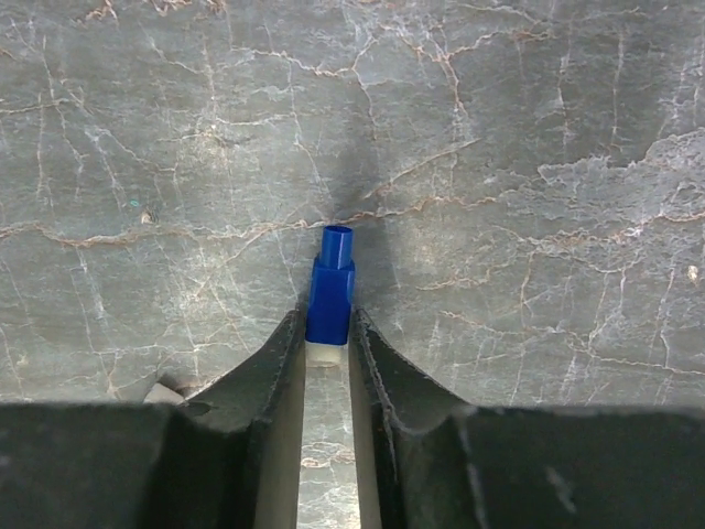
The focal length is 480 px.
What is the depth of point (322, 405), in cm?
16.3
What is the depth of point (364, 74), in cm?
13.1
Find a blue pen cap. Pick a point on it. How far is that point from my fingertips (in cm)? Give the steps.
Where the fingertips would meet: at (327, 319), depth ≈ 15.0 cm
Blue pen cap: at (333, 267), depth ≈ 13.8 cm
Forward = object depth - fingertip depth = 13.8 - 15.0 = -1.2 cm
Right of the fingertips ≈ 0.2 cm
Down from the fingertips ≈ -1.6 cm
Total distance = √(forward² + right² + down²) = √((-1.2)² + 0.2² + (-1.6)²) = 2.0 cm
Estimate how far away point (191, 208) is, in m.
0.143
